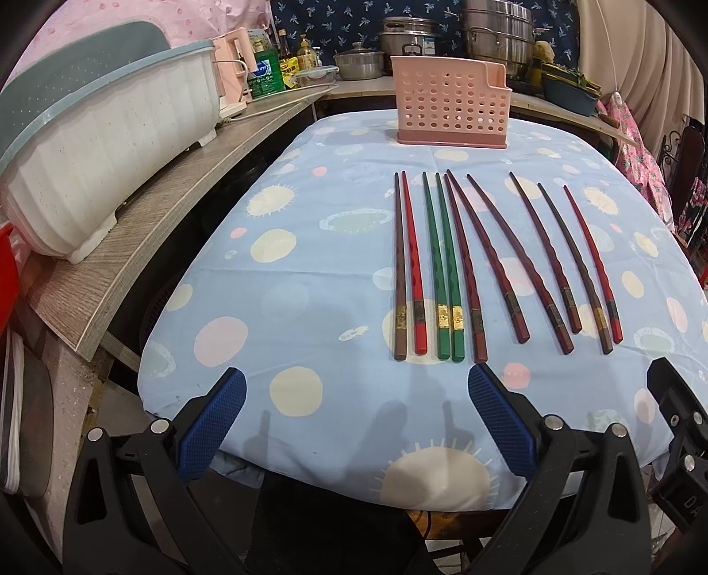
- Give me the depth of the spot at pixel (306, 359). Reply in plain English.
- 17.5 cm from the camera.
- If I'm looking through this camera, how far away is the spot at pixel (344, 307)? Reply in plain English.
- 19.9 cm, roughly.
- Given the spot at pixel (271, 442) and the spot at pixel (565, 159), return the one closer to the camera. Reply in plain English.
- The closer one is the spot at pixel (271, 442).
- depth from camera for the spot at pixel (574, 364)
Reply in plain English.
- About 13.9 cm from the camera.
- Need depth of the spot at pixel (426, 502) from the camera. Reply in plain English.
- Around 11.3 cm.
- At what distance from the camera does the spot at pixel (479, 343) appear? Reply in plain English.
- About 16.2 cm.
